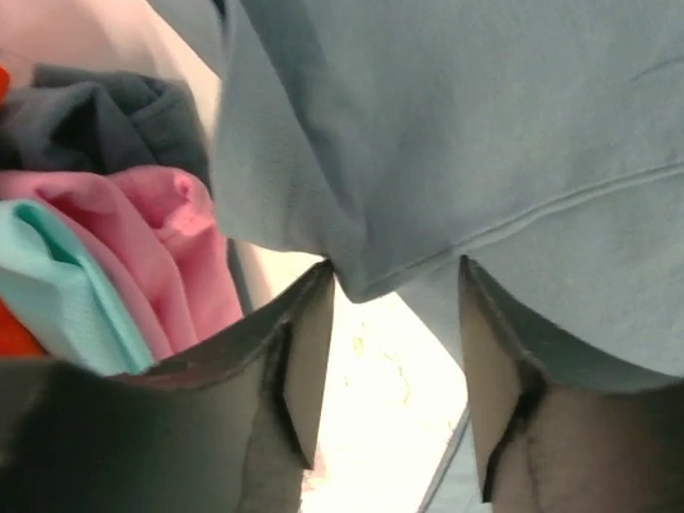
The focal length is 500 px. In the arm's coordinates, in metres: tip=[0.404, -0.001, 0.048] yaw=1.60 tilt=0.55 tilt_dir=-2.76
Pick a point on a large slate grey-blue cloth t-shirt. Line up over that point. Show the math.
Large slate grey-blue cloth t-shirt: pixel (542, 90)
Spot straight below the gripper: (411, 235)
Offset right in the picture ≈ 0.039 m
Offset up in the picture ≈ 0.050 m
Picture right, in the arm's axes = (cos(yaw), sin(yaw)) = (cos(1.60), sin(1.60)) = (-0.029, 1.000)
Picture up, in the arm's axes = (-sin(yaw), cos(yaw)) = (-1.000, -0.029)
Move = offset right · picture right + offset up · picture up = 0.039 · (-0.029, 1.000) + 0.050 · (-1.000, -0.029) = (-0.051, 0.038) m
New position = tip + move = (0.404, -0.001) + (-0.051, 0.038) = (0.353, 0.037) m
Distance to move = √((-0.051)² + 0.038²) = 0.064 m
Lined up to begin with (within 0.02 m)? 0.064 ≥ 0.02, so no
